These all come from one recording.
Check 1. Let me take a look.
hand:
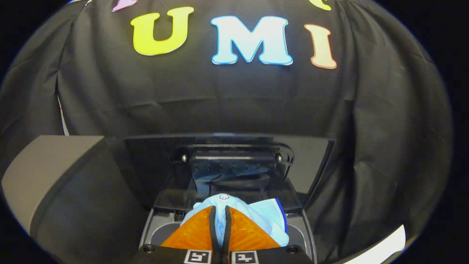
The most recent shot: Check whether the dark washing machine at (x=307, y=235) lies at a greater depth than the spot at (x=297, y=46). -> no
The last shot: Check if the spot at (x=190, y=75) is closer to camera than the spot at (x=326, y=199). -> yes
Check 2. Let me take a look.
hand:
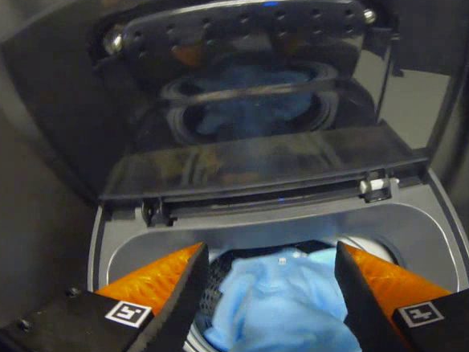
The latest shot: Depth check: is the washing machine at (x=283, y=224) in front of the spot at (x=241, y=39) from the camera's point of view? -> no
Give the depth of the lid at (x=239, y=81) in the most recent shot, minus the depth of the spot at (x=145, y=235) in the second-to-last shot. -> -2.6 inches
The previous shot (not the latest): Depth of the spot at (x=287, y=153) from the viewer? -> about 9.5 inches
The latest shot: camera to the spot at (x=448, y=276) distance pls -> about 6.3 inches
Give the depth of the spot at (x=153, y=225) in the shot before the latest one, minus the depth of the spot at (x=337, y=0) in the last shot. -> 6.2 inches
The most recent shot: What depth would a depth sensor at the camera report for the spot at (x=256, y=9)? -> about 4.9 inches
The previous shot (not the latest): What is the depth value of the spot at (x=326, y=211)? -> about 28.2 inches
